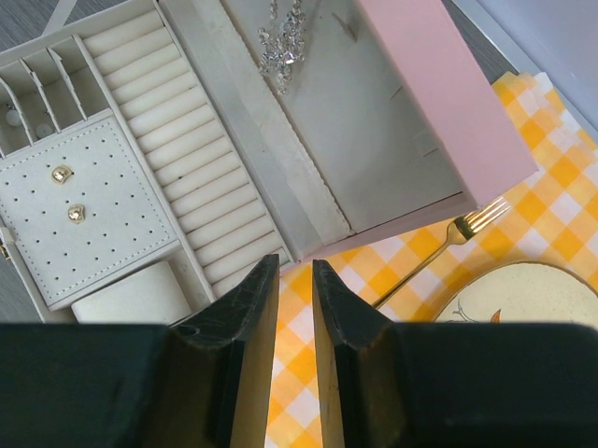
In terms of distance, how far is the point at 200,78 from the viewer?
278 mm

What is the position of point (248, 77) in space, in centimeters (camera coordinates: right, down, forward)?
(-3.8, -10.5, 26.2)

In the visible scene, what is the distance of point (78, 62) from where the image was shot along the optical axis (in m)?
0.277

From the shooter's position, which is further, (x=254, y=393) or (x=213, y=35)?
(x=213, y=35)

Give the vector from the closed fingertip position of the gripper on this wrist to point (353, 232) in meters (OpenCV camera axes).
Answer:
(0.035, -0.012, 0.069)

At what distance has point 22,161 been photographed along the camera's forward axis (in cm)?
24.8

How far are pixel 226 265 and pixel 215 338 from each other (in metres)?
0.197

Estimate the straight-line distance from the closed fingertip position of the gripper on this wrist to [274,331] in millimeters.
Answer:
28

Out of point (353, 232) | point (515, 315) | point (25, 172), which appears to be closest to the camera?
point (353, 232)

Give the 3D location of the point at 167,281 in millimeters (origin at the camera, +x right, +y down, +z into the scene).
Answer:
(-92, 40, 253)

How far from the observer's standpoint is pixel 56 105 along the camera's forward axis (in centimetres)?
27.5

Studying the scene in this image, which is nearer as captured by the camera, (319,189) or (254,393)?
(254,393)

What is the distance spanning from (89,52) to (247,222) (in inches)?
6.62

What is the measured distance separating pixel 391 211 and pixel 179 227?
154mm

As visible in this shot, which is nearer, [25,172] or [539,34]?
[25,172]

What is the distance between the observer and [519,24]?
1.240 feet

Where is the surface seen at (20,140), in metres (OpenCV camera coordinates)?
(-0.208, -0.062, 0.268)

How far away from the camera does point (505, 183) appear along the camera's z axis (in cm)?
10.2

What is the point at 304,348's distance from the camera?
32.6 centimetres

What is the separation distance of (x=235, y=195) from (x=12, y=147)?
0.165 meters

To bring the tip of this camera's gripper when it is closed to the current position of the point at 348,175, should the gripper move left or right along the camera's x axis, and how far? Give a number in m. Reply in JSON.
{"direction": "right", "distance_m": 0.030}

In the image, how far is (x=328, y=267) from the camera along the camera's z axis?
0.424ft

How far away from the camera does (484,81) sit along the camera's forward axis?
0.105 metres

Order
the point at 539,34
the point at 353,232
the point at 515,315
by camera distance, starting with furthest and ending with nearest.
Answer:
the point at 539,34 > the point at 515,315 > the point at 353,232

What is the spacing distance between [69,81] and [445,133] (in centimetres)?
27.1

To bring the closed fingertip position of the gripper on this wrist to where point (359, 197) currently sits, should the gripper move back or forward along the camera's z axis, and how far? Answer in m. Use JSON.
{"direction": "forward", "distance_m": 0.048}

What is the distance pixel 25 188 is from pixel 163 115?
10.5cm
